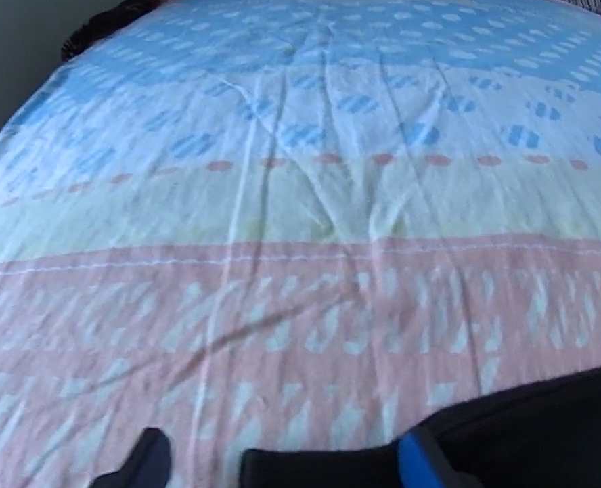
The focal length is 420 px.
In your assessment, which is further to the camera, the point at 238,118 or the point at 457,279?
the point at 238,118

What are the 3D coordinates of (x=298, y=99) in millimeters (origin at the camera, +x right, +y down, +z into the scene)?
(0, -98, 265)

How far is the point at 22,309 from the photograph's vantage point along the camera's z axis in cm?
15.1

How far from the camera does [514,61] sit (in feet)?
1.10

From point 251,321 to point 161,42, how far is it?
0.48 meters

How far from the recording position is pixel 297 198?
0.601 feet

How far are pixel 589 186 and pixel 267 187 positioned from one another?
0.17m

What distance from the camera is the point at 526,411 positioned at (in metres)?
0.10

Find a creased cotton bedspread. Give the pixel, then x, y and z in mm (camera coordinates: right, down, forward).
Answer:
(295, 272), at (-2, 10, 151)

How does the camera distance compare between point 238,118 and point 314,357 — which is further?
point 238,118

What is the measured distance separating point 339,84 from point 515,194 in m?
0.15

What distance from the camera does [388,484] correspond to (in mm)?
91

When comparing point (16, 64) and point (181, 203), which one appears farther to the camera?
point (16, 64)

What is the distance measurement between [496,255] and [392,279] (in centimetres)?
4.5

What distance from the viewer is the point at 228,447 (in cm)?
10.4

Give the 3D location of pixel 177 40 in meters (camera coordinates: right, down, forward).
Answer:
(-0.147, -0.262, 0.461)

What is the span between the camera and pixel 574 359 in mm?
114

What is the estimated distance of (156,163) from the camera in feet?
0.73
